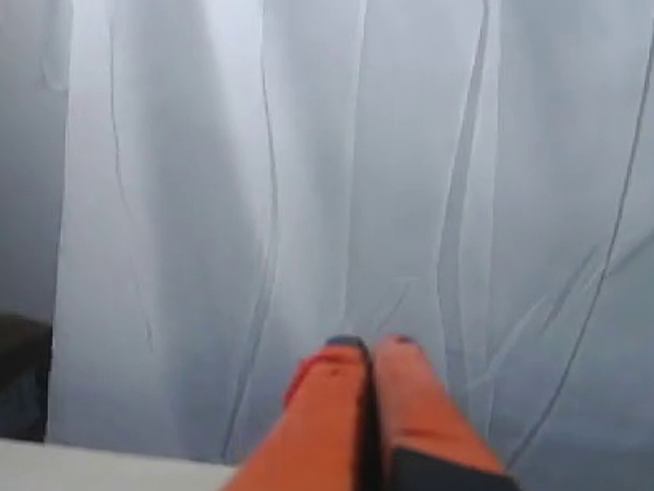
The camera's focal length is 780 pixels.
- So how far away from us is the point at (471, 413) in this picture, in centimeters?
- Looking through the camera, the point at (471, 413) is about 84.6 cm away.
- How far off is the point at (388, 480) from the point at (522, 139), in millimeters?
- The segment joining the point at (522, 139) and the point at (388, 480) has a length of 736 mm.
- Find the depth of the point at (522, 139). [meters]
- The distance between the lens and the point at (522, 139) is 0.788 m.
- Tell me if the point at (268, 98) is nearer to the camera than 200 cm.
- Yes
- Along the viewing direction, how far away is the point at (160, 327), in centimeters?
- The camera is separated from the point at (160, 327) by 84.9 cm.
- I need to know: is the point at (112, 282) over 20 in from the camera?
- Yes
